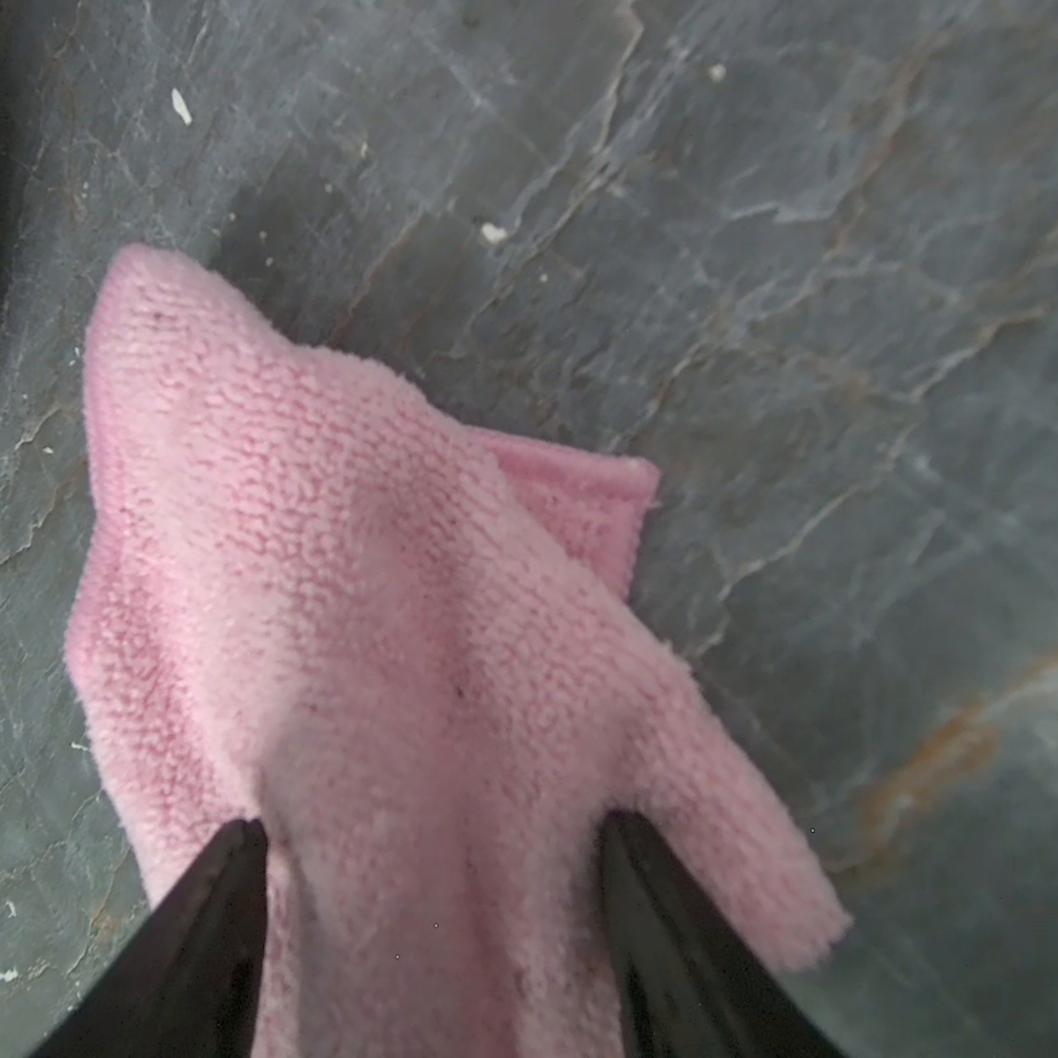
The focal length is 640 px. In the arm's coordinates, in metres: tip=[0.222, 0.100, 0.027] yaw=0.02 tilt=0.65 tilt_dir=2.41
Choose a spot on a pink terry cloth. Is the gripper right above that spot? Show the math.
Pink terry cloth: at (360, 655)
Where the gripper would land: (439, 848)
Error right in the image: about -0.008 m
Error up in the image: about 0.028 m
Image right, in the arm's axes = (cos(yaw), sin(yaw)) = (cos(0.02), sin(0.02)) = (1.000, 0.020)
Image up, in the arm's axes = (-sin(yaw), cos(yaw)) = (-0.020, 1.000)
Move = error right * image right + error up * image up = -0.008 * (1.000, 0.020) + 0.028 * (-0.020, 1.000) = (-0.009, 0.028) m
New position = tip + move = (0.222, 0.100) + (-0.009, 0.028) = (0.213, 0.128) m
Length of the move = sqrt((-0.009)^2 + 0.028^2) = 0.029 m
Lined up (within 0.02 m)? 0.029 >= 0.02, so no
